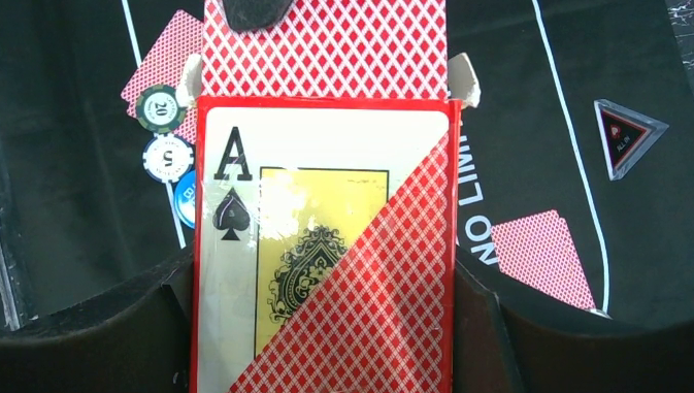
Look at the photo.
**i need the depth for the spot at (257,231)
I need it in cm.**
10.7 centimetres

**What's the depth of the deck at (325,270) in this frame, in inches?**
4.2 inches

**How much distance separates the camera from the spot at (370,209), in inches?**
4.2 inches

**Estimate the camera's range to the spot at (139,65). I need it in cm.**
35.4 centimetres

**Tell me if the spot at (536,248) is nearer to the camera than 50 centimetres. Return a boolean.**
true

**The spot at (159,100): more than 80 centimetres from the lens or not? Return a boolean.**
false

